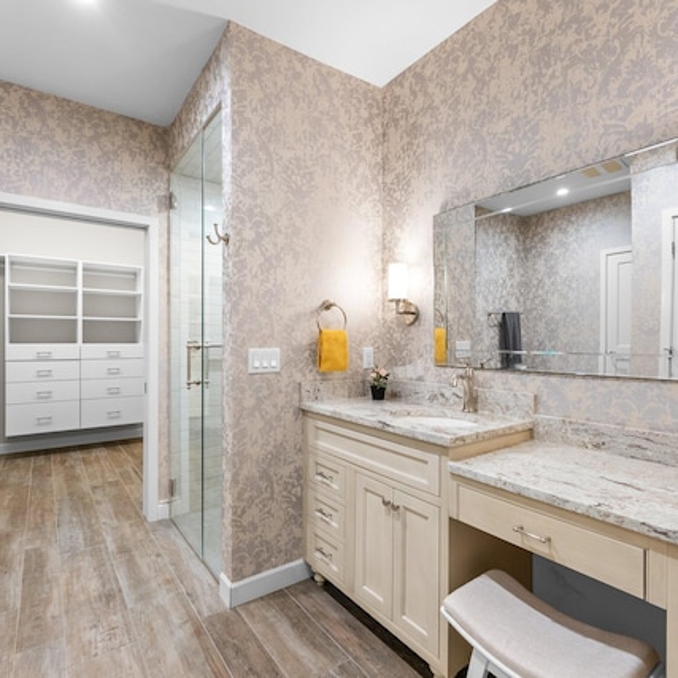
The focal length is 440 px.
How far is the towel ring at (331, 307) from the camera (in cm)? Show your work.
Opposite edges: (316, 308), (348, 319)
True size ≈ 18.0 cm
Size in the image = √((348 - 316)² + (319 - 308)²) = 34 px
Depth = focal length × true size / size in the image = 440 × 18.0 / 34 = 232.9 cm
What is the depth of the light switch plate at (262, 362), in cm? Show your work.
Opposite edges: (247, 360), (281, 360)
True size ≈ 16.6 cm
Size in the image = 281 - 247 = 34 px
Depth = focal length × true size / size in the image = 440 × 16.6 / 34 = 214.8 cm
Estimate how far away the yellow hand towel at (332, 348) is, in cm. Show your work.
Opposite edges: (332, 329), (332, 372)
True size ≈ 22.7 cm
Size in the image = 372 - 329 = 43 px
Depth = focal length × true size / size in the image = 440 × 22.7 / 43 = 232.3 cm
